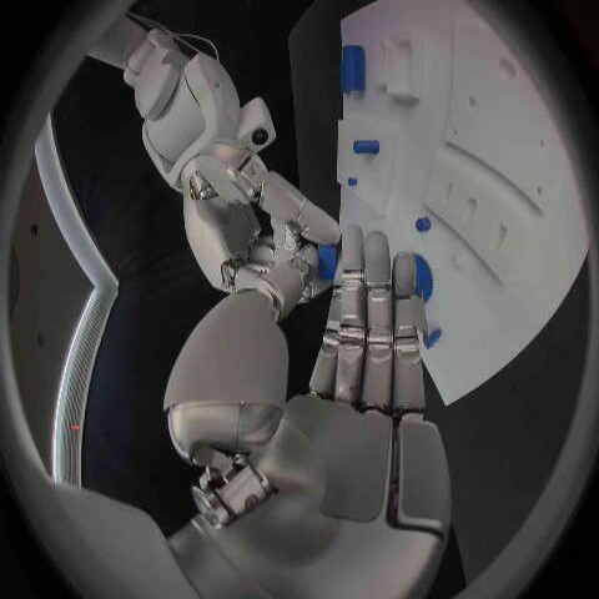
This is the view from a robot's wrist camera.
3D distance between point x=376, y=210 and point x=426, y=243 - 10.2 cm
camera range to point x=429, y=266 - 18.3 cm
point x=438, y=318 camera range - 18.3 cm
